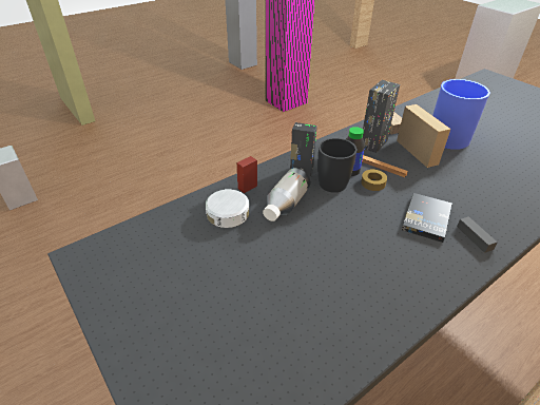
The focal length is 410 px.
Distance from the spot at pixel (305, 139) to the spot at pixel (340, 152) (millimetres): 86
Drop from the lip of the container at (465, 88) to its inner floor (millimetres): 128
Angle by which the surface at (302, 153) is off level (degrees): 90
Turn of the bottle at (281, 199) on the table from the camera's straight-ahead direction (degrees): 28
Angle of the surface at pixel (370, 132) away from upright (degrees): 0
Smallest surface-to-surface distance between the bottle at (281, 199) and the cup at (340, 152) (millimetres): 29
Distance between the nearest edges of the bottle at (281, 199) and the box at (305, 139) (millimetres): 46
